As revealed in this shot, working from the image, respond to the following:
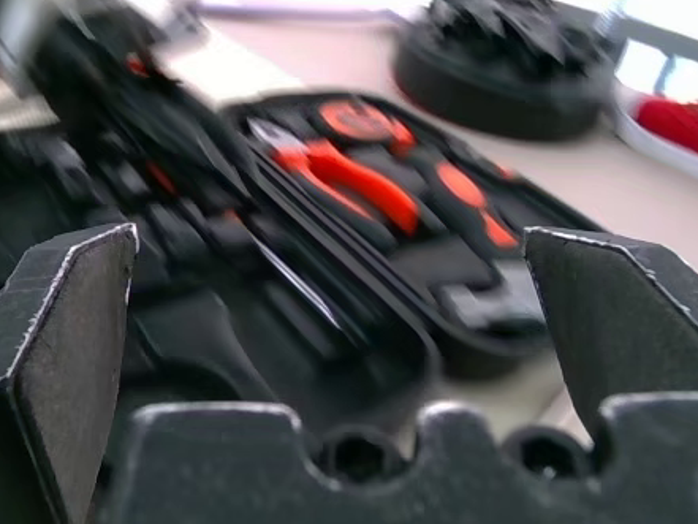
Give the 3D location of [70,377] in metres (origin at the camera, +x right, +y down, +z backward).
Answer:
(-0.033, 0.014, -0.072)

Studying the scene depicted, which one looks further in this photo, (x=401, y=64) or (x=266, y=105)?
(x=401, y=64)

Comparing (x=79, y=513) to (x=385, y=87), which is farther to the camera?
(x=385, y=87)

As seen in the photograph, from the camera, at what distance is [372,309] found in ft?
0.861

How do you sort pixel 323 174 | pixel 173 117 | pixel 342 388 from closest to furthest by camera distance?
pixel 342 388, pixel 173 117, pixel 323 174

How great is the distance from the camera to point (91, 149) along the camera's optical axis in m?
0.319

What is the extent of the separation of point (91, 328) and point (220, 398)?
0.136 meters

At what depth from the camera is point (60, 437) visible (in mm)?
68

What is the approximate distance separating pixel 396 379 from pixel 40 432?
18.5 centimetres

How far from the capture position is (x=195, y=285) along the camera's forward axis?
0.851 ft

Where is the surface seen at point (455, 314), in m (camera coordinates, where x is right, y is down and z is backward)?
(0.044, 0.021, -0.266)

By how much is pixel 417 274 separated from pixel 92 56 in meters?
0.177

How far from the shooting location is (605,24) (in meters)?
0.880

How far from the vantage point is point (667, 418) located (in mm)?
55

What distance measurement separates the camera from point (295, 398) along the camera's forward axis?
22.4cm

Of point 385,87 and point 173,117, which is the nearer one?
point 173,117

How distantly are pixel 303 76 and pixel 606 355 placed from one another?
0.494 m

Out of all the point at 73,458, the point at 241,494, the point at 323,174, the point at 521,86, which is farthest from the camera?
the point at 521,86

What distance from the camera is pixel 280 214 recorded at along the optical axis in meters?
0.301

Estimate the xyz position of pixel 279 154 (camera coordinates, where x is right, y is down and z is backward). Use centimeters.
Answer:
(-3.9, -6.1, -34.8)

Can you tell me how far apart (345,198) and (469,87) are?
0.216 meters

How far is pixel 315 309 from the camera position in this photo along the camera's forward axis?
26.2cm

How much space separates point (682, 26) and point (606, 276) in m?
0.891
